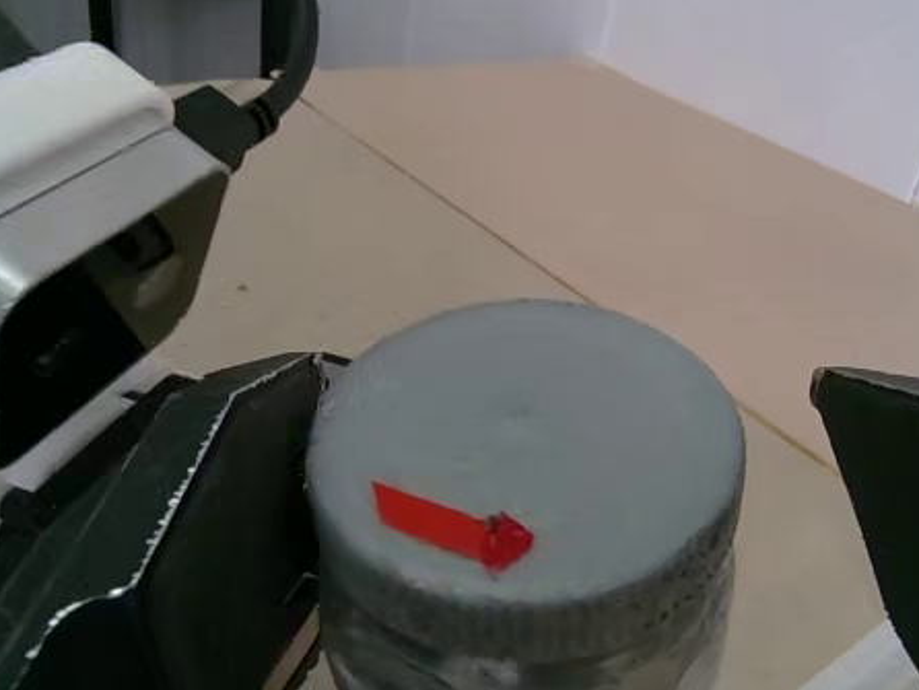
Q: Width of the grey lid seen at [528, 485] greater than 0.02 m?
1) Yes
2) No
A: 1)
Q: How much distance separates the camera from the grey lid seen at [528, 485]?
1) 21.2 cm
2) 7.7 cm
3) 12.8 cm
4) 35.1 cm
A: 2)
